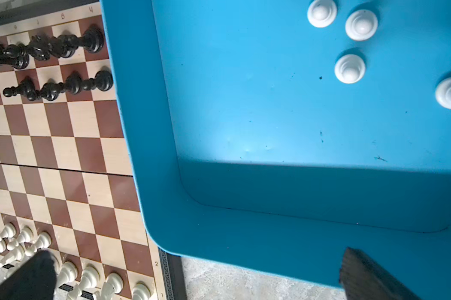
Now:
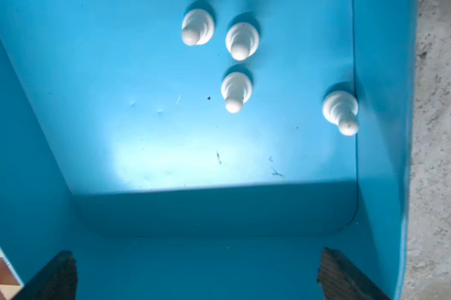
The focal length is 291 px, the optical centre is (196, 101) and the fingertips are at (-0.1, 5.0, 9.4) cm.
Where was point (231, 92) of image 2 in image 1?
[344, 72]
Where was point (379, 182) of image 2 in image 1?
out of view
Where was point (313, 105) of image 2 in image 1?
[425, 90]
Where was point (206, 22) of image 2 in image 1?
[330, 7]
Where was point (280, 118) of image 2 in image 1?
[389, 101]
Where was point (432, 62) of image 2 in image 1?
out of view
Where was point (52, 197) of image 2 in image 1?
[164, 158]
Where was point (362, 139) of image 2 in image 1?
out of view
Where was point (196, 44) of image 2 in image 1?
[318, 27]
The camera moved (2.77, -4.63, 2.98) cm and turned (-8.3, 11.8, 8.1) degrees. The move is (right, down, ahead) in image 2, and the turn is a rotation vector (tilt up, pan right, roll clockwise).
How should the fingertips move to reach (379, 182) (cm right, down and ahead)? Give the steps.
Match in image 1: out of view, so can't triangulate
Depth by eye ≈ 11.8 cm
Right of the camera ≈ 7.4 cm
Down from the camera ≈ 3.1 cm
From the fingertips = (right, down, depth) − fingertips = (7.4, 3.1, 11.8) − (-0.1, 5.0, 9.4) = (7.5, -1.9, 2.4) cm
Between the fingers? no
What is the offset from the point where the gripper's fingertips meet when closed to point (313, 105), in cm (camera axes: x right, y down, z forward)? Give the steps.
Match in image 1: (425, 90)
Lens distortion: small
Corrected for the turn = (425, 90) rotated by (8.3, -11.8, -8.1) degrees = (338, 26)
Parallax in y = 26 − 105 = -79 px
Pixels from centre = 26 − 101 = -75 px
Depth = (focal length × move down − pixels from centre × move ahead) ÷ parallax = (291 × (-4.63) − (-75) × 2.98) ÷ (-79) = (-1347.33 − (-223.5)) ÷ (-79) = -1123.83 ÷ (-79) = 14.2 cm
Right of the camera = (x − centre x) × depth ÷ focal length = (313 − 196) × 14.2 ÷ 291 = 5.7 cm
Down from the camera = (y − centre y) × depth ÷ focal length = (105 − 101) × 14.2 ÷ 291 = 0.2 cm
From the fingertips = (right, down, depth) − fingertips = (5.7, 0.2, 14.2) − (-0.1, 5.0, 9.4) = (5.8, -4.8, 4.8) cm
Between the fingers? no
